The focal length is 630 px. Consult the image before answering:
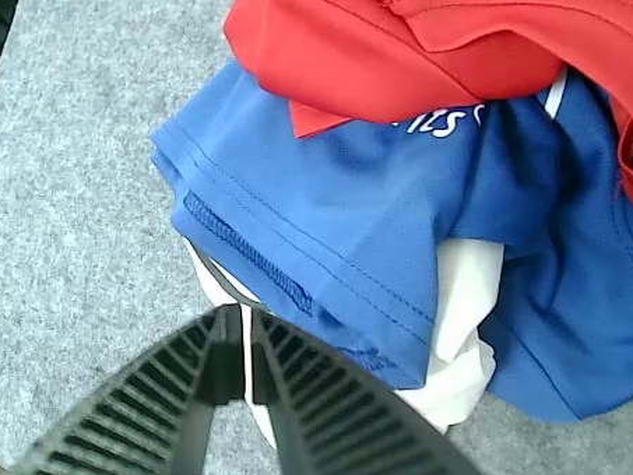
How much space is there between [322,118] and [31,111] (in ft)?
0.76

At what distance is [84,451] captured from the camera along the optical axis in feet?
0.29

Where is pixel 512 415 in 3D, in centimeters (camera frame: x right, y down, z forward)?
(8.1, 7.4, 27.3)

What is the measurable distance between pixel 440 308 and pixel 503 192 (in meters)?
0.05

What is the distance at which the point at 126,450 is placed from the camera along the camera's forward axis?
88 millimetres

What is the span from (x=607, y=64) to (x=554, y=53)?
2.2 centimetres

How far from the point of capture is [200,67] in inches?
13.87

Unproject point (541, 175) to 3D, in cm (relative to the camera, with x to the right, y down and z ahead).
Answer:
(8.4, -2.3, 24.2)

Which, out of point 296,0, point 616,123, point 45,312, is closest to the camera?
point 296,0

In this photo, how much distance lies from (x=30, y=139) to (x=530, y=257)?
0.31 m

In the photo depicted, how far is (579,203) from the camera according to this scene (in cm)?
26.2

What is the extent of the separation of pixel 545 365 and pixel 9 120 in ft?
1.15

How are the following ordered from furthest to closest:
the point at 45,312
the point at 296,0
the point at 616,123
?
the point at 45,312, the point at 616,123, the point at 296,0

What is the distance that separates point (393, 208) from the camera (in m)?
0.21

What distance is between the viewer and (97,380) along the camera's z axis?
13.76 inches

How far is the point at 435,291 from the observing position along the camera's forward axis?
0.20 metres

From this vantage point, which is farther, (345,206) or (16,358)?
(16,358)

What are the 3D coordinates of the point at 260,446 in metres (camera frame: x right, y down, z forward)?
(-0.027, 0.102, 0.310)

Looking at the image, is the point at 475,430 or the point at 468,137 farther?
the point at 475,430

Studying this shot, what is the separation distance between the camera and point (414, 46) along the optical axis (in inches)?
8.49

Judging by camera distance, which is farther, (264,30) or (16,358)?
(16,358)

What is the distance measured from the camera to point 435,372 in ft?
0.74
